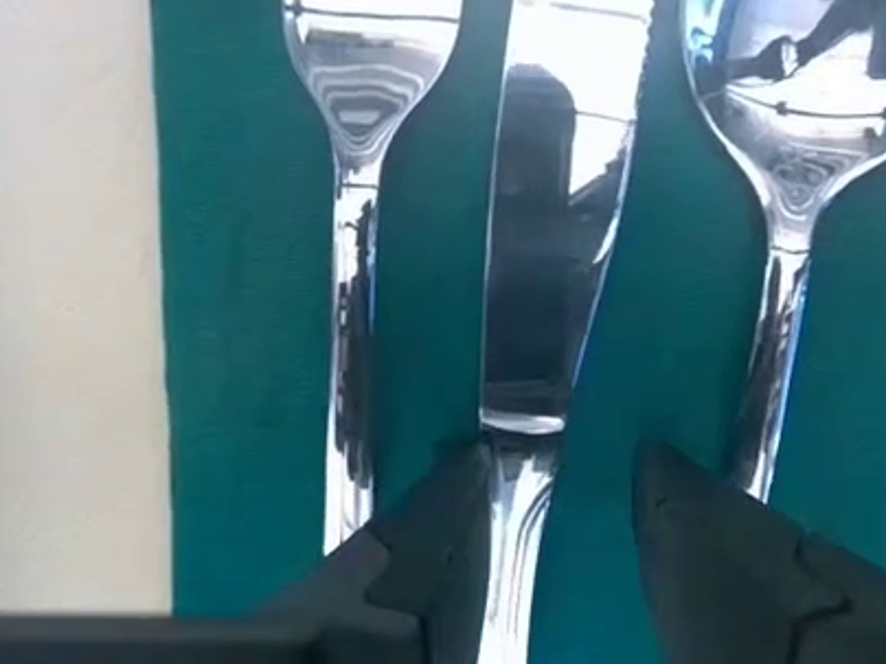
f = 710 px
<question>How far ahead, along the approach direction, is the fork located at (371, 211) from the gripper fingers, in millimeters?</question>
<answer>5 millimeters</answer>
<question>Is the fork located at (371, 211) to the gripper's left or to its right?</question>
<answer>Left</answer>
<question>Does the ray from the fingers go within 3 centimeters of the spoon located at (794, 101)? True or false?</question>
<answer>False</answer>
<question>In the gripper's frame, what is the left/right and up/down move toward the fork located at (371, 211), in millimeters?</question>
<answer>Left: 28 millimeters, up: 38 millimeters</answer>
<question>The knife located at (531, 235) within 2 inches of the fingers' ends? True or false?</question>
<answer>True</answer>
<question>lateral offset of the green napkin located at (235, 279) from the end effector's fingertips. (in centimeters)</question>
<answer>Left: 4.8 centimeters</answer>
